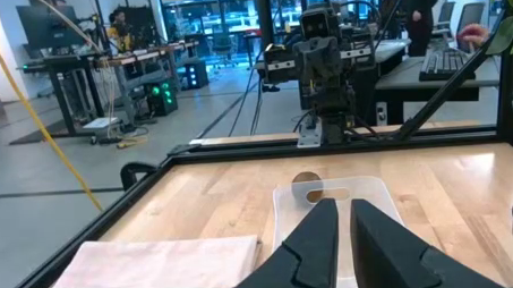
the pinkish-beige cloth at (204,264) horizontal side vs hand:
left
up/down move to align with the pinkish-beige cloth at (204,264) (tool frame):
down by 21.6 centimetres
forward reach from the jaw tips to the pinkish-beige cloth at (204,264):
26.7 centimetres
